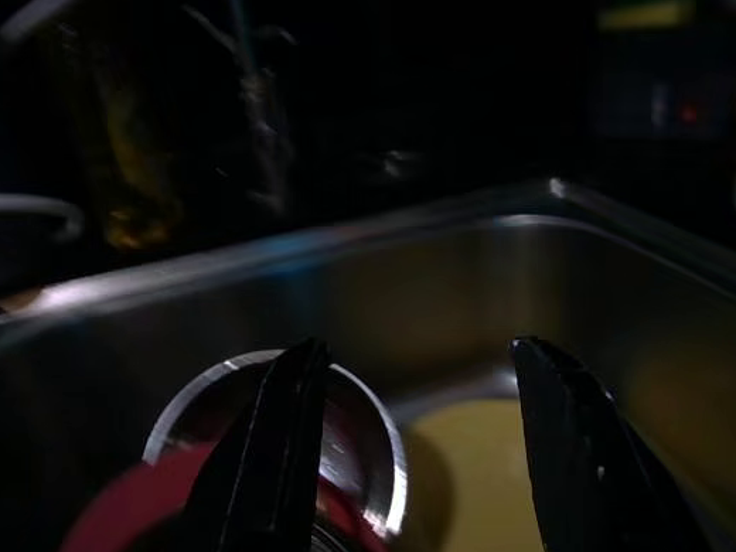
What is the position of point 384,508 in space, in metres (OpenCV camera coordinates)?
(0.010, 0.141, 0.342)

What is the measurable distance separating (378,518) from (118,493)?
15.2cm

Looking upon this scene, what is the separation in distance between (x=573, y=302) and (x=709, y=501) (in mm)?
177

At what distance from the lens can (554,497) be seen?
0.083 metres

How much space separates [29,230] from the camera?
44.8cm

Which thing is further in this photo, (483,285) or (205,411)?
(483,285)

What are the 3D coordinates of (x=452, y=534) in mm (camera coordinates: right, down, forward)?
(64, 196, 427)

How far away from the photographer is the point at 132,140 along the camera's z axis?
450 mm

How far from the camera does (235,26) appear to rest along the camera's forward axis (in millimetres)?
458

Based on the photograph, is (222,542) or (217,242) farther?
(217,242)

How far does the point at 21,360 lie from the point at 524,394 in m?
0.425

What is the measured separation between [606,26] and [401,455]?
436 millimetres

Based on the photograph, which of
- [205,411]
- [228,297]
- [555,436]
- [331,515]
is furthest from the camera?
[228,297]

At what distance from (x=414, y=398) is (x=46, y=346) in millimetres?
311

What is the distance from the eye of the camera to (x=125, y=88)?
44.2 centimetres

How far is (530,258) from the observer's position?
19.40 inches

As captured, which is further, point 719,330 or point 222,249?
point 222,249

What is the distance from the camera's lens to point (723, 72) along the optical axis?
19.63 inches

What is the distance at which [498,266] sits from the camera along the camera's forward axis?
0.504 m

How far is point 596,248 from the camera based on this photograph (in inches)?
17.93

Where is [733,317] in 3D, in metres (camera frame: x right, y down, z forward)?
(0.225, 0.026, 0.344)

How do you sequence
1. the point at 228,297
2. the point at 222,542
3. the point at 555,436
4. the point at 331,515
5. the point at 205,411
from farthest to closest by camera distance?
the point at 228,297
the point at 205,411
the point at 331,515
the point at 555,436
the point at 222,542

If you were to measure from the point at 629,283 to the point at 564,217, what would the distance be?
0.085m
